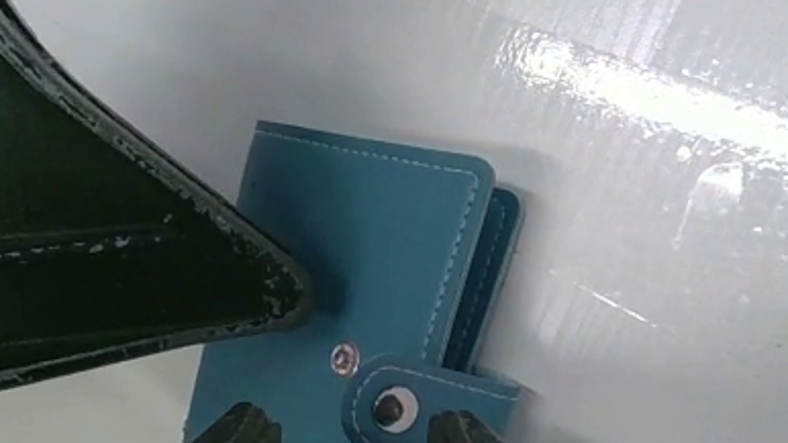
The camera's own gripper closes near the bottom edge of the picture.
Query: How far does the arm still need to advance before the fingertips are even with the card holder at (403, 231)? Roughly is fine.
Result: The card holder at (403, 231) lies ahead of the gripper tips, along the gripper axis, by 0.05 m.
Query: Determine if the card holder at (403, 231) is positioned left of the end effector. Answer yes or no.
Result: no
